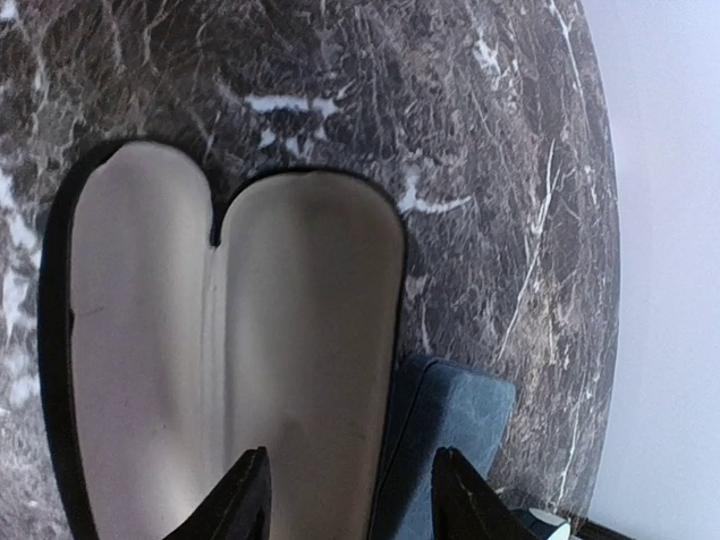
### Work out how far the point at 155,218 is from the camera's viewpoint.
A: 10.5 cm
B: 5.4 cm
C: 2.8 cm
A: 10.5 cm

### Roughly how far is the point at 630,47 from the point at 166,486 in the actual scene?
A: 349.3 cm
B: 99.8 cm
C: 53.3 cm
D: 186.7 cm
C: 53.3 cm

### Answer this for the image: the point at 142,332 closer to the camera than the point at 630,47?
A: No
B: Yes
B: Yes

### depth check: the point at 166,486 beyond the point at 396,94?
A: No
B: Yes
A: No

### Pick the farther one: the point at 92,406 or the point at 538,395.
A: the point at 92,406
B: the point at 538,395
B: the point at 538,395

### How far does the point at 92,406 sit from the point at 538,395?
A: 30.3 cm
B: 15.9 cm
A: 30.3 cm

